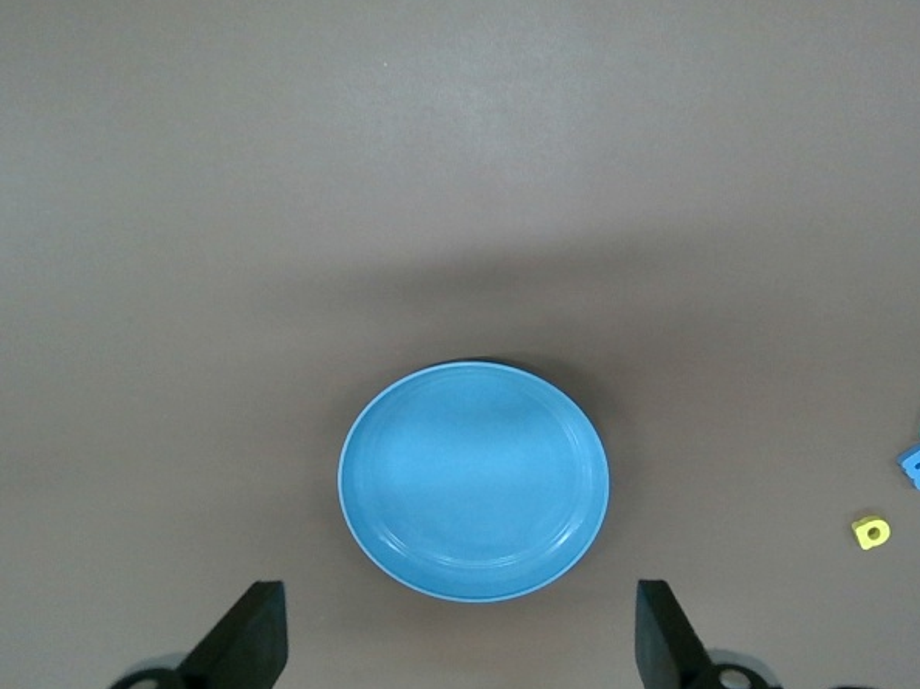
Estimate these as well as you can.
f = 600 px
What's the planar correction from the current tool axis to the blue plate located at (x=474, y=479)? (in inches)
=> left: 0.4, down: 1.9
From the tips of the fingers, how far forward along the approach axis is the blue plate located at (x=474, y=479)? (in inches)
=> 11.4
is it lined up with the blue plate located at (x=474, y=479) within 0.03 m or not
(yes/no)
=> no
